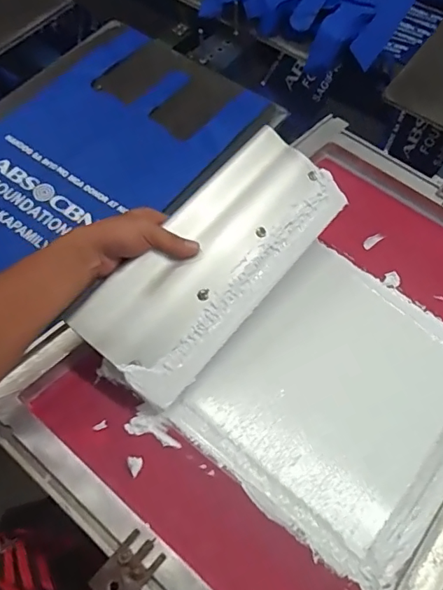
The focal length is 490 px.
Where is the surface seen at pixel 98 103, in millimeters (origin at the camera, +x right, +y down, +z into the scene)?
(-205, -327, 867)

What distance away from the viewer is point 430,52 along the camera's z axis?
0.903 metres

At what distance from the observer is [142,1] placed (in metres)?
1.448

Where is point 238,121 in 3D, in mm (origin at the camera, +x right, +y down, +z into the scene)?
(32, -295, 840)

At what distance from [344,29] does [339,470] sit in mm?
757

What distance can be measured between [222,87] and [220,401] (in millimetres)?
589

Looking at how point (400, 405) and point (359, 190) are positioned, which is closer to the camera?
point (400, 405)

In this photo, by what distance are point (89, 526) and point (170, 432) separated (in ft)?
0.379

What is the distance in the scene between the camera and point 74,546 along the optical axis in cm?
62.7

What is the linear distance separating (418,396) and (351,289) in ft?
0.518

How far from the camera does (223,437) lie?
0.525 meters

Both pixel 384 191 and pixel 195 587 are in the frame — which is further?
pixel 384 191

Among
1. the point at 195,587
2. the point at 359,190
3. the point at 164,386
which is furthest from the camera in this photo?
the point at 359,190

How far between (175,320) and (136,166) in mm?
403

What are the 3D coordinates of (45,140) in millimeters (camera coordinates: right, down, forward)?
(-282, -252, 839)

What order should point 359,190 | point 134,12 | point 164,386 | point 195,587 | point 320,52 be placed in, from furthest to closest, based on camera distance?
point 134,12 → point 320,52 → point 359,190 → point 164,386 → point 195,587

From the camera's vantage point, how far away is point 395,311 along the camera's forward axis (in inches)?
24.16

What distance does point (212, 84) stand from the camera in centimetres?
87.6

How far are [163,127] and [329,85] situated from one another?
1.239 ft

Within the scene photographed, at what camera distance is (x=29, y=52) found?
1.450 meters

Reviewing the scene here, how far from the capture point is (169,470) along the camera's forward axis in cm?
50.8

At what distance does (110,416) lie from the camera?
0.539 meters
